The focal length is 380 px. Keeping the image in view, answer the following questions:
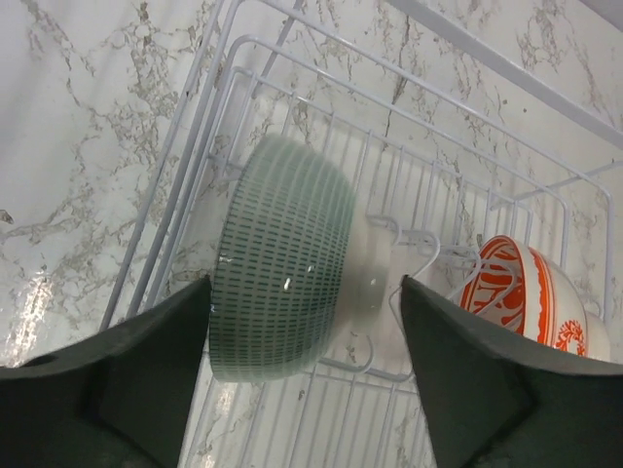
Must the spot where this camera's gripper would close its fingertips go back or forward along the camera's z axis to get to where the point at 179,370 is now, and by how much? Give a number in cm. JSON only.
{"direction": "back", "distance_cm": 3.6}

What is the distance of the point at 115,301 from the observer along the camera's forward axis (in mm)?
218

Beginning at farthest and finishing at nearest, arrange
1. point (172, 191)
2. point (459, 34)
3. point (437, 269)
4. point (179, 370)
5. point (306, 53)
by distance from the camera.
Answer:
point (437, 269) > point (306, 53) > point (172, 191) > point (459, 34) > point (179, 370)

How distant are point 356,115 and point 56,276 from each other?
9.01 inches

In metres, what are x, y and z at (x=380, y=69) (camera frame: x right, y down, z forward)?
(0.058, -0.135, 0.311)

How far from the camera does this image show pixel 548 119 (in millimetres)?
388

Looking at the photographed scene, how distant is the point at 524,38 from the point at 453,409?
0.424 meters

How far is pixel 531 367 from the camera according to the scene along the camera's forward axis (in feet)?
0.210

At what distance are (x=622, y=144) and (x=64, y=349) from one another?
31.0cm

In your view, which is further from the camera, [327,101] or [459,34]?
[327,101]

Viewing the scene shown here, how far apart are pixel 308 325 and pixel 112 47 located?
0.701 feet

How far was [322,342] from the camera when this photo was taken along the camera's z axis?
5.86 inches

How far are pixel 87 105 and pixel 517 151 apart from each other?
36.1 cm

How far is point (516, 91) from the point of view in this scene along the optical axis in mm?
374

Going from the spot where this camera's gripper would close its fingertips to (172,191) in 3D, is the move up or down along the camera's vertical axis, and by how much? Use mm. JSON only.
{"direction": "up", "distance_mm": 48}

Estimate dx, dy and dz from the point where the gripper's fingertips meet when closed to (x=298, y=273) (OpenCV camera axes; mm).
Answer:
(-2, -7, -16)

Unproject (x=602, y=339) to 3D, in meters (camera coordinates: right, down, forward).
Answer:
(0.154, 0.055, 0.199)

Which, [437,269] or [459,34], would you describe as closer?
[459,34]

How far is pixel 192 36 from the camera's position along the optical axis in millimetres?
253

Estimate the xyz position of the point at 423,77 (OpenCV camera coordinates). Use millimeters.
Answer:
(99, -136, 328)

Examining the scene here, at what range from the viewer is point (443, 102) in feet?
1.095

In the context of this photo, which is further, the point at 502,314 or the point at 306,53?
the point at 306,53

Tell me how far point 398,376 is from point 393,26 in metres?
0.286

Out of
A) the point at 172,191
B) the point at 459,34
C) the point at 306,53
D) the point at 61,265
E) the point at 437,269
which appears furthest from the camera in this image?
the point at 437,269

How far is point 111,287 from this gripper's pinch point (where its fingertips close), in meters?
0.133

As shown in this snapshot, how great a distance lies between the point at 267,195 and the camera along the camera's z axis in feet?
0.443

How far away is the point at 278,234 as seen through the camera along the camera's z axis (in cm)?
13.2
